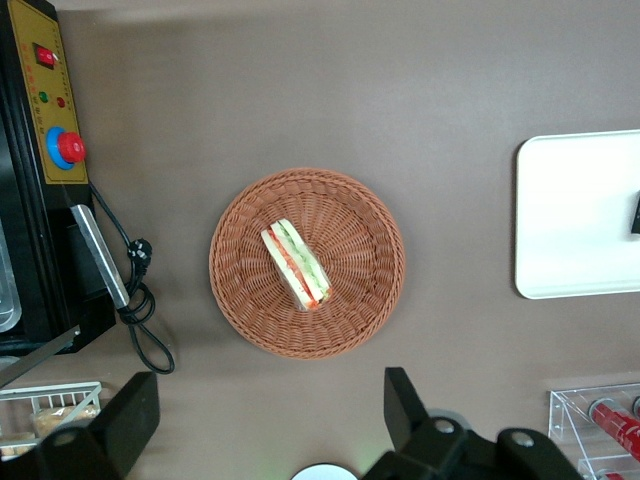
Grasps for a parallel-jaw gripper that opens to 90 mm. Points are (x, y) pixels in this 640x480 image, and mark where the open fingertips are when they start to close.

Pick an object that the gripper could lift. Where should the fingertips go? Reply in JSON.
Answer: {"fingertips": [[289, 291], [327, 264]]}

